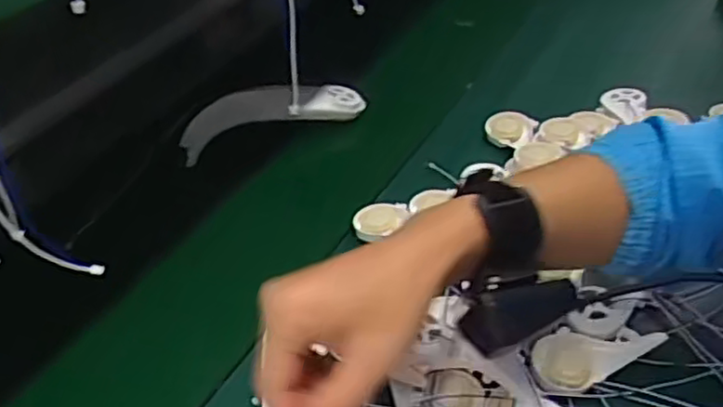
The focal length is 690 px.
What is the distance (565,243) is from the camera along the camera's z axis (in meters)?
0.401

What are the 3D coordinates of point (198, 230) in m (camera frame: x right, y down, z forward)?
(-0.169, 0.028, 0.714)

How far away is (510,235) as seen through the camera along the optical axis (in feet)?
1.235

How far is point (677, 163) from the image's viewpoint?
0.405 meters

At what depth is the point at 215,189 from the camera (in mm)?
727

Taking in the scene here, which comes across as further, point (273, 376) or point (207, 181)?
point (207, 181)

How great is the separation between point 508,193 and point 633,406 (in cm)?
18.8

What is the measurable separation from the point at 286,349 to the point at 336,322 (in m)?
0.028

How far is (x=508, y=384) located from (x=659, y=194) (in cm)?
14.9

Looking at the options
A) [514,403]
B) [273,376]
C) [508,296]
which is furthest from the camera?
[514,403]

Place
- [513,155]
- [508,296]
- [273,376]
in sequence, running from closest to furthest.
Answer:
[273,376] → [508,296] → [513,155]

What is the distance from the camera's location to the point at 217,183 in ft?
2.387

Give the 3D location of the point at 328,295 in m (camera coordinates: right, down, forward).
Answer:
(-0.016, 0.045, 0.339)

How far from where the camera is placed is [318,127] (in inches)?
29.27

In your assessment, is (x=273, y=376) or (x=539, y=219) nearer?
(x=273, y=376)

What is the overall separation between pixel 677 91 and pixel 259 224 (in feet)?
1.903

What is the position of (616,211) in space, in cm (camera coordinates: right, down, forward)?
(14.8, 0.5, 40.0)

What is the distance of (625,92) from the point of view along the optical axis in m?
0.709

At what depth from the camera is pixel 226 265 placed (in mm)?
715

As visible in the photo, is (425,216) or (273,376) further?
(425,216)

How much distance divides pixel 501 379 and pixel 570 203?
129 mm

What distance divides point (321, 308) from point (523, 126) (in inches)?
16.79

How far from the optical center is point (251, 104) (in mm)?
725
